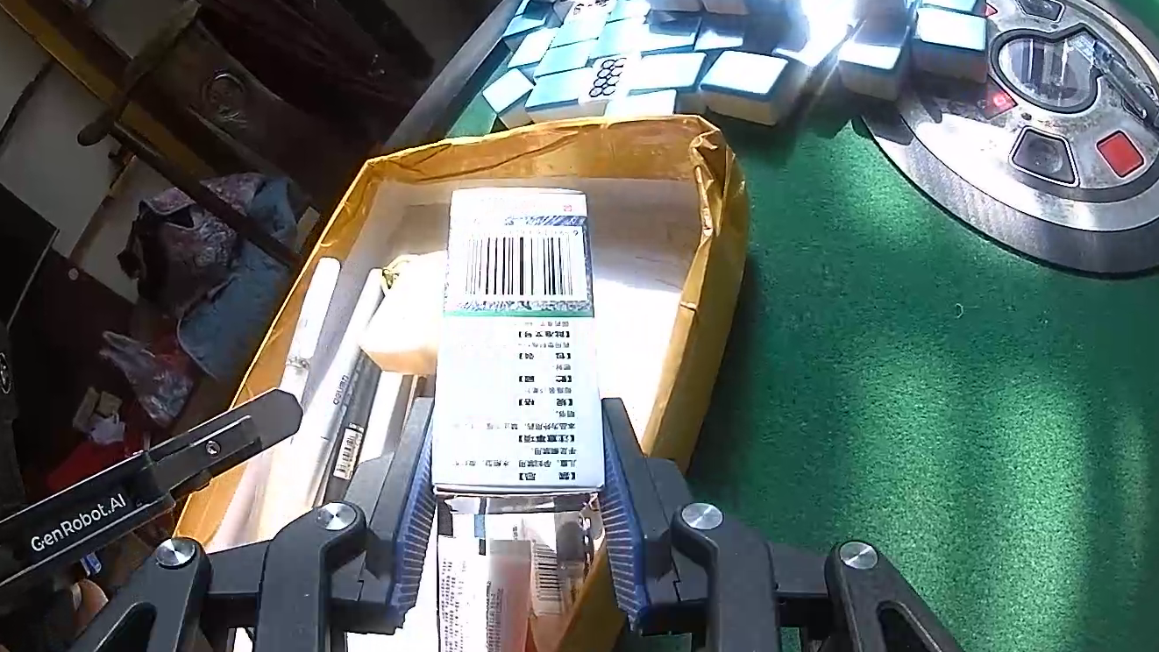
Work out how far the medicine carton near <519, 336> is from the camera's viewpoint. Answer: Somewhere near 11.7 centimeters.
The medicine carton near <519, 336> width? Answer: 3.4 centimeters, roughly.
